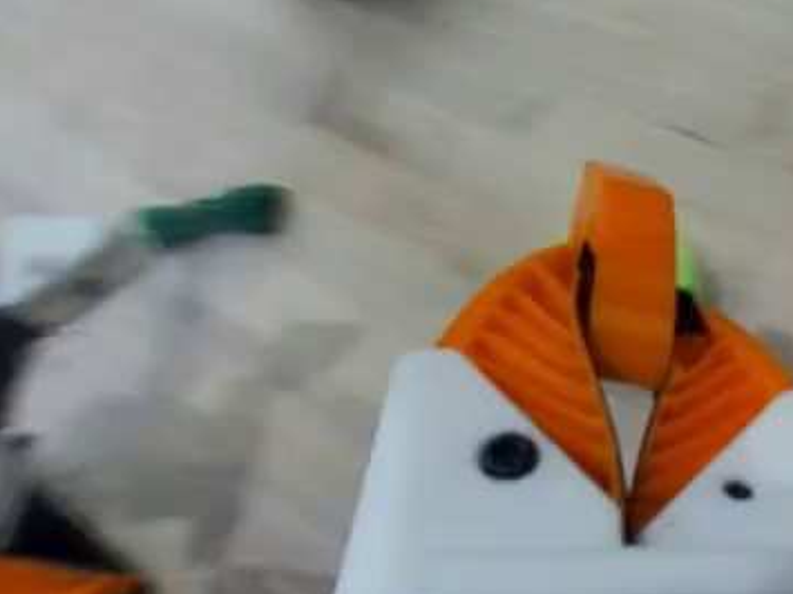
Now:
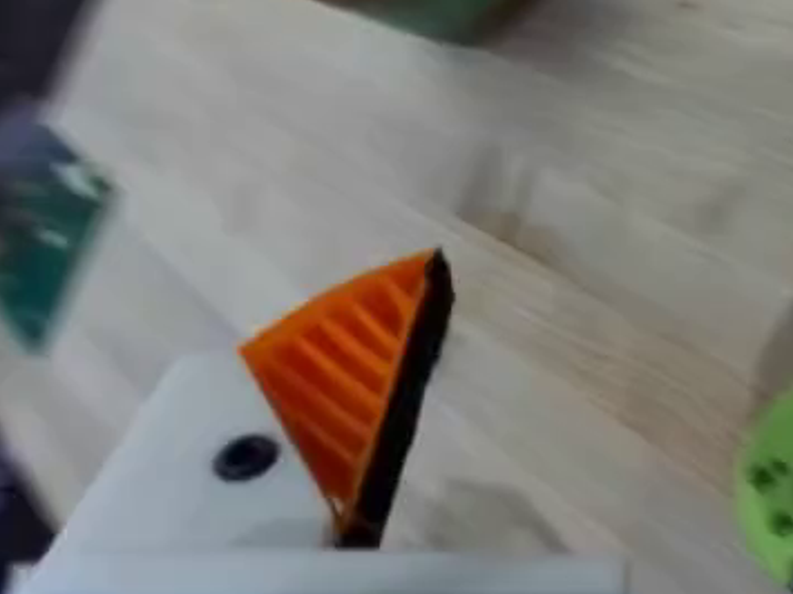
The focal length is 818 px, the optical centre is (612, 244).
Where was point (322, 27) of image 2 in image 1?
out of view
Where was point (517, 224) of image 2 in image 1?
[361, 127]
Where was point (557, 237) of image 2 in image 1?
[391, 136]
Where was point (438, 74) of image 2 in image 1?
[294, 14]
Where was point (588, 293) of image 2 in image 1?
[414, 176]
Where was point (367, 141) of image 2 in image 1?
[216, 62]
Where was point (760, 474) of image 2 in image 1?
hidden
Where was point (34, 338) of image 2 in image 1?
out of view
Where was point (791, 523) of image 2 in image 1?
hidden
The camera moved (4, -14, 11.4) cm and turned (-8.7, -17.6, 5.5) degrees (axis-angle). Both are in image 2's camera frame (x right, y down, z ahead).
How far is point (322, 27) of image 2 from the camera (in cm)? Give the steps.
In image 1: out of view, so can't triangulate
Estimated depth ≈ 55.6 cm
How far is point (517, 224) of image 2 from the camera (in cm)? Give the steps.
In image 1: (361, 127)
Lens distortion: small
Without the rotation = (361, 127) rotated by (8.7, 17.6, -5.5) degrees = (600, 17)
Parallax in y = 17 - 224 = -207 px
Pixels from centre = 17 - 244 = -227 px
Depth = (focal length * move down - pixels from centre * move ahead) / parallax = (818 * (-14) - (-227) * 11.4) / (-207) = (-11452 - (-2587.8)) / (-207) = -8864.2 / (-207) = 42.8 cm
